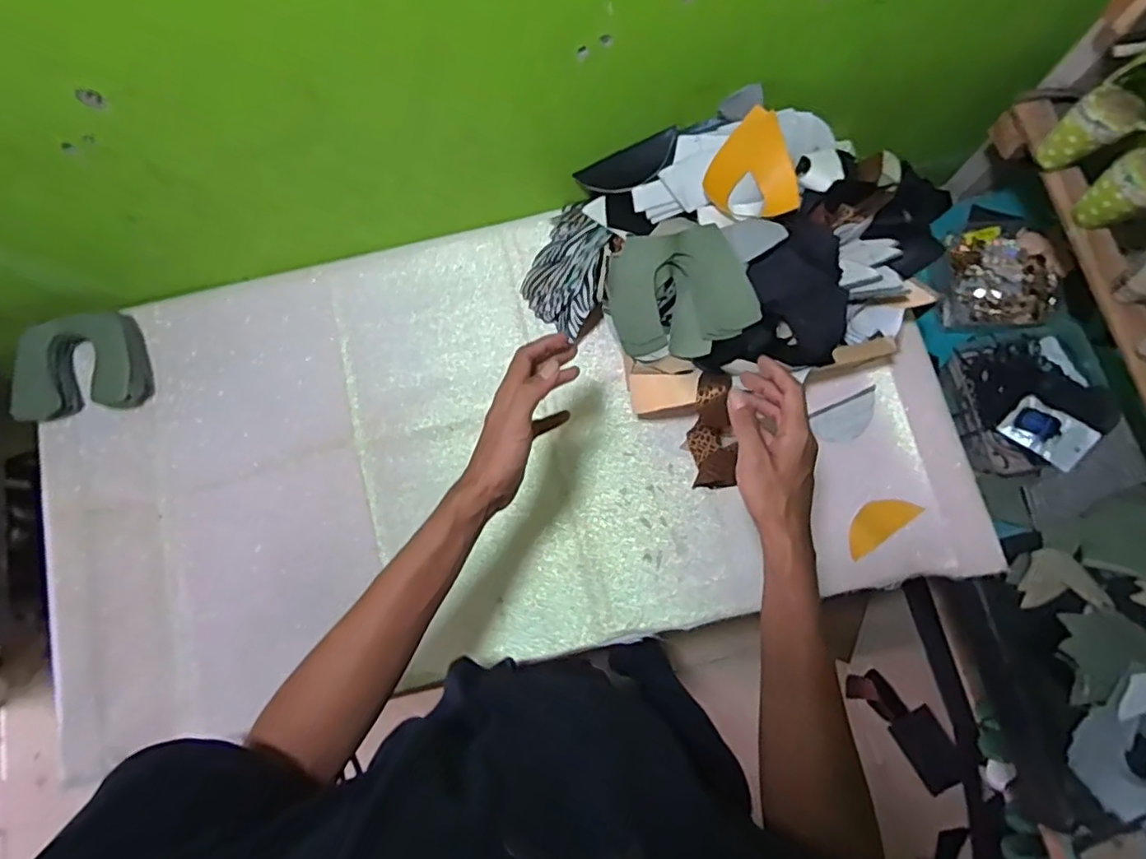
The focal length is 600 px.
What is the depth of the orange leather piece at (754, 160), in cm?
68.3
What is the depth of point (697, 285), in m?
0.658
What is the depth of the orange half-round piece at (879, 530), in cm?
77.7
